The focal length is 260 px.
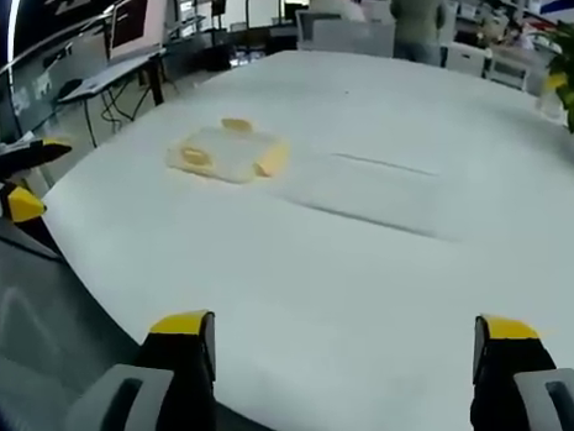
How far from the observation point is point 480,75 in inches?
76.91

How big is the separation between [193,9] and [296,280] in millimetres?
6136

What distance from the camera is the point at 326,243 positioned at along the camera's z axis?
24.1 centimetres

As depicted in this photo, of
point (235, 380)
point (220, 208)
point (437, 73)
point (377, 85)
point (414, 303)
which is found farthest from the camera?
point (437, 73)

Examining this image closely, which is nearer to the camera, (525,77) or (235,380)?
(235,380)

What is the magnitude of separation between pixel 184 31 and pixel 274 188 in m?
5.938

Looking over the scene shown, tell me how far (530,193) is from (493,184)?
68mm

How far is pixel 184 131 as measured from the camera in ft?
1.534

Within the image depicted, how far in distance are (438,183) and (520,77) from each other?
286.9cm

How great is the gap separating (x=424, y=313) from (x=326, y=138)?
11.40 inches

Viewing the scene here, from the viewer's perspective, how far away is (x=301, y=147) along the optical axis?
372 millimetres

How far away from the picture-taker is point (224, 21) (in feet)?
13.742

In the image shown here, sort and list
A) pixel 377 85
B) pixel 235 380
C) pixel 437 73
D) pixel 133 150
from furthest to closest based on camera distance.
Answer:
pixel 437 73
pixel 377 85
pixel 133 150
pixel 235 380

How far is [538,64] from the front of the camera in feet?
4.399

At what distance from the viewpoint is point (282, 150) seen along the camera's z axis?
1.149 feet

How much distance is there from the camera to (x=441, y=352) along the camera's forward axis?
149 mm

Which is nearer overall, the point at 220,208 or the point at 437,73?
the point at 220,208

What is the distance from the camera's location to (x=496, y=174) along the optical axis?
0.287m

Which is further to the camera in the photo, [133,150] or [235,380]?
[133,150]

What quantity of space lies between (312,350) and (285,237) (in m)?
0.112

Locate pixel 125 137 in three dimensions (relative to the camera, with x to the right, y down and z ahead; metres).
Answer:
(-0.388, -0.170, 0.508)

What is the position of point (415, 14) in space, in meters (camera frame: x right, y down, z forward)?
(1.023, -1.774, 1.571)

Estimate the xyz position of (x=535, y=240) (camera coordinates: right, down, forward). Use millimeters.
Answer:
(277, 34, 196)
